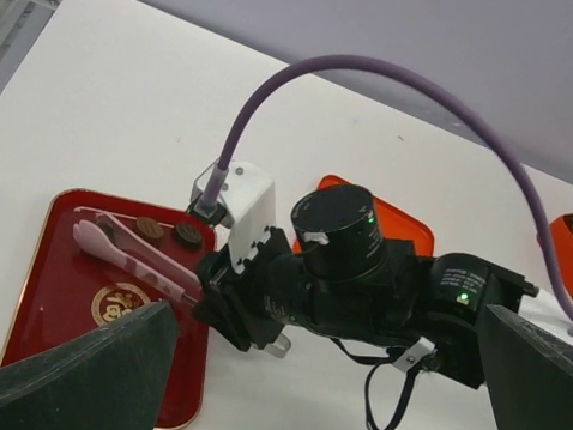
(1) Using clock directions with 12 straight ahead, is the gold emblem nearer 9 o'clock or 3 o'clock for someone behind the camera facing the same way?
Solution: 9 o'clock
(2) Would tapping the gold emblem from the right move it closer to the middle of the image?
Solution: no
